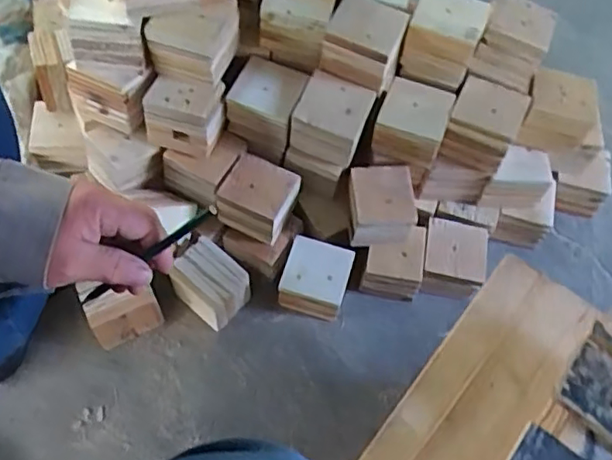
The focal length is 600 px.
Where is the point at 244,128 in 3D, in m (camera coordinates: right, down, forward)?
(-0.090, -0.148, 0.876)

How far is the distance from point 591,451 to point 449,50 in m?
0.53

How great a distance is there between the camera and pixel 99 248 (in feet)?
1.43

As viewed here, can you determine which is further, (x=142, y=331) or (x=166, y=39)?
(x=142, y=331)

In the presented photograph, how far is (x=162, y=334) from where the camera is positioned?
2.905 ft

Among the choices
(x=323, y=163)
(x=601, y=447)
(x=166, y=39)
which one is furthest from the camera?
(x=323, y=163)

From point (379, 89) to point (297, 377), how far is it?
0.43 m

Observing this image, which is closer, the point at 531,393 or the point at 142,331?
the point at 531,393

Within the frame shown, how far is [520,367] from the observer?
64.4cm

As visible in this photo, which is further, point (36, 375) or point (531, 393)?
point (36, 375)

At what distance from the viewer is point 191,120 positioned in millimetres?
798

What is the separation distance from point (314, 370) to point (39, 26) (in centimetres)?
68.7

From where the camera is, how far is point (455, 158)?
898 millimetres

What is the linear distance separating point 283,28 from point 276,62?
0.247 ft

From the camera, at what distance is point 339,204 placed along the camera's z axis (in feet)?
3.00

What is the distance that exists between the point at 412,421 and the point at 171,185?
19.18 inches

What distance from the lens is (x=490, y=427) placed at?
59.6 cm

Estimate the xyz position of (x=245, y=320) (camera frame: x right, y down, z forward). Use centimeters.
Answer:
(-9.2, 13.6, 90.5)

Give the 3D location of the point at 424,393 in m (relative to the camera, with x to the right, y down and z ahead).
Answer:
(0.120, 0.167, 0.610)

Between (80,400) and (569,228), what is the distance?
0.87 meters

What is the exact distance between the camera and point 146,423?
80.2 cm

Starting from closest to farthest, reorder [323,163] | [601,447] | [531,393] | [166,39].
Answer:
[601,447]
[531,393]
[166,39]
[323,163]

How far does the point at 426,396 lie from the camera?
1.992ft
